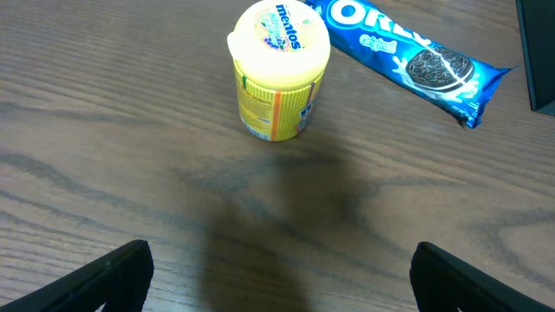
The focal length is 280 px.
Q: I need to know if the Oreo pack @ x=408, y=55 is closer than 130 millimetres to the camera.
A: No
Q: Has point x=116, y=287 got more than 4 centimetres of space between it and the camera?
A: Yes
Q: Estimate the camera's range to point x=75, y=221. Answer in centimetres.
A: Roughly 19.3 centimetres
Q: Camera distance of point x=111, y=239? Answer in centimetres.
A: Roughly 19.1 centimetres
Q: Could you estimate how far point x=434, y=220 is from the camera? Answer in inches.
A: Roughly 8.4 inches
